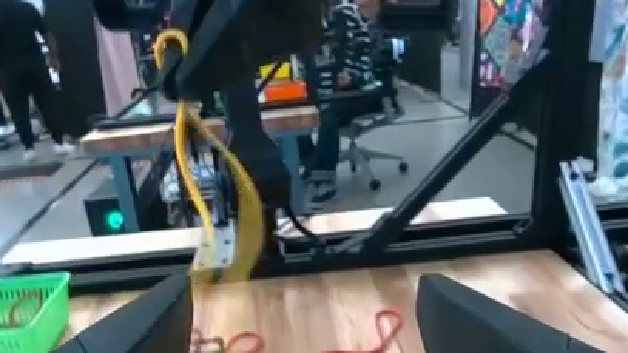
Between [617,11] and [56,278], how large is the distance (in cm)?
289.5

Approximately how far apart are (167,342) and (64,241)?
0.765 metres

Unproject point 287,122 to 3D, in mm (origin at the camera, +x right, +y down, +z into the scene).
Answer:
(-86, -168, 1592)

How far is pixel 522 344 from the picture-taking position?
0.238 ft

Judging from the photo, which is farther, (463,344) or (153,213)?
(153,213)

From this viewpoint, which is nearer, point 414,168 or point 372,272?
point 372,272

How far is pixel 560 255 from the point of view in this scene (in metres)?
0.622

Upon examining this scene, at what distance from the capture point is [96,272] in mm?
638

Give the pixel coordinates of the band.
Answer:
(212,179)

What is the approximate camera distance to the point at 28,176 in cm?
416.4

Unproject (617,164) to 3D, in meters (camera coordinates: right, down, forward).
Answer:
(1.563, -0.057, 2.740)

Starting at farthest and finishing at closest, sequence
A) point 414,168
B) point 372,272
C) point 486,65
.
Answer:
point 486,65 → point 414,168 → point 372,272

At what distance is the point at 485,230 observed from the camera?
2.207 ft

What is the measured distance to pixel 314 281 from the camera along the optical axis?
23.60 inches

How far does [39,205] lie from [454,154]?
3589mm

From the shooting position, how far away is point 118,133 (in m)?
1.601

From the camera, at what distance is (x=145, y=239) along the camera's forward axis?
28.05 inches

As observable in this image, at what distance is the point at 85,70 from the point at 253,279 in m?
4.366
